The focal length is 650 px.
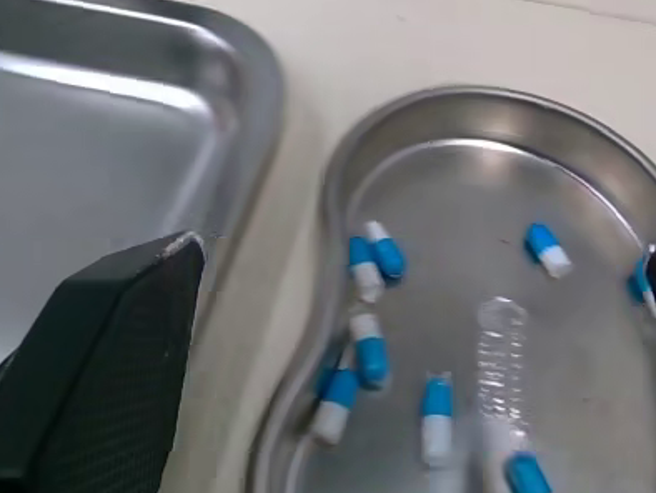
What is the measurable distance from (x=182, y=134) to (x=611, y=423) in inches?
6.64

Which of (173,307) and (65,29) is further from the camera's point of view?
(65,29)

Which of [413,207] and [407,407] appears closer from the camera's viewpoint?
[407,407]

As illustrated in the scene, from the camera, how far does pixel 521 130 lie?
0.218 metres

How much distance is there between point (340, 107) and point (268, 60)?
3.2cm

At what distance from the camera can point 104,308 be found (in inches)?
2.75

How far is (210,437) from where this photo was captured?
160 millimetres

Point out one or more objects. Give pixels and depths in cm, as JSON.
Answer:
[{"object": "blue-white capsules", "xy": [435, 417], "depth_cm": 16.9}]

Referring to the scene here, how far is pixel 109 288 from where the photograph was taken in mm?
73

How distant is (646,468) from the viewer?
0.167 m

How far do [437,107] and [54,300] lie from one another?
165 millimetres

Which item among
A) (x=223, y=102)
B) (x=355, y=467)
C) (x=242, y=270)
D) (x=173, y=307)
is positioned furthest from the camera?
(x=223, y=102)

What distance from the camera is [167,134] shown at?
23.2 cm

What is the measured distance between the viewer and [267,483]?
0.146 meters

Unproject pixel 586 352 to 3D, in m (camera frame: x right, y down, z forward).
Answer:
(0.077, 0.032, 0.186)

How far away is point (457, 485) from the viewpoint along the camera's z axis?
16.1 centimetres

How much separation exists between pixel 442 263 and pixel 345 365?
49mm

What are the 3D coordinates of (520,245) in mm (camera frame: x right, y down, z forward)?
(62, 0, 206)
